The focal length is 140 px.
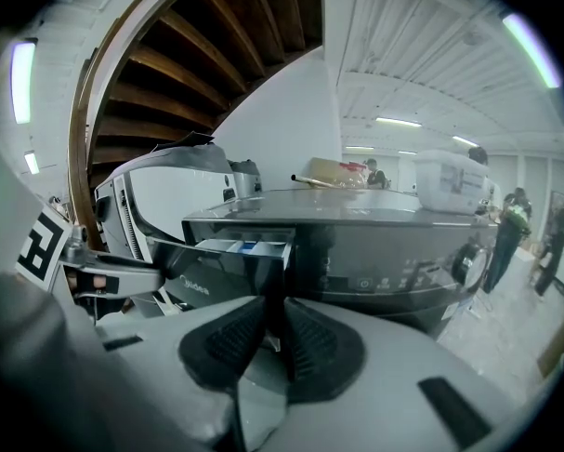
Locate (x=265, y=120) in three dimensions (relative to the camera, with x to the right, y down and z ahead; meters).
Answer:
(-0.175, -1.127, 1.296)

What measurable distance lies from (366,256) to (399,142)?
5.40m

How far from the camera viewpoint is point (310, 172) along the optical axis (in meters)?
1.36

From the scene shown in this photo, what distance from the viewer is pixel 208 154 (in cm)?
47.1

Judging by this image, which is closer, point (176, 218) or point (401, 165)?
point (176, 218)

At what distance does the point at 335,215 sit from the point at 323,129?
1.60m

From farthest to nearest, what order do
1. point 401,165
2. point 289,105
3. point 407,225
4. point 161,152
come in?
point 401,165
point 289,105
point 161,152
point 407,225

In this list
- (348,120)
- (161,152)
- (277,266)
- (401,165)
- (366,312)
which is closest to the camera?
(277,266)

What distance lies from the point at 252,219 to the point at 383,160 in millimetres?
5515

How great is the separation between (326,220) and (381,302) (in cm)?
13.5

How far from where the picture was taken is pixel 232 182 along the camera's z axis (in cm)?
68.3

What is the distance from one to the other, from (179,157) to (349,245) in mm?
530

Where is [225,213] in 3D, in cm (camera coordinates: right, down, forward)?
(-9.1, -2.0, 21.5)

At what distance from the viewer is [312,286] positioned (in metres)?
0.17

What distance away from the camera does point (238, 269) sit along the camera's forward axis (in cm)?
11.0

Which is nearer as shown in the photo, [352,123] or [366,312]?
[366,312]

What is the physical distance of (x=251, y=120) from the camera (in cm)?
129.6

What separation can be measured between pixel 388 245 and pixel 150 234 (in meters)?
0.63

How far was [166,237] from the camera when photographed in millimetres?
397

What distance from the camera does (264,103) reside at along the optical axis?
1.23m

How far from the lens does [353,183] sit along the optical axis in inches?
32.12

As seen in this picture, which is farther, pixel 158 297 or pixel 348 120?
pixel 348 120

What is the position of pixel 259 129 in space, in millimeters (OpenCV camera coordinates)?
(-235, -1033, 1332)
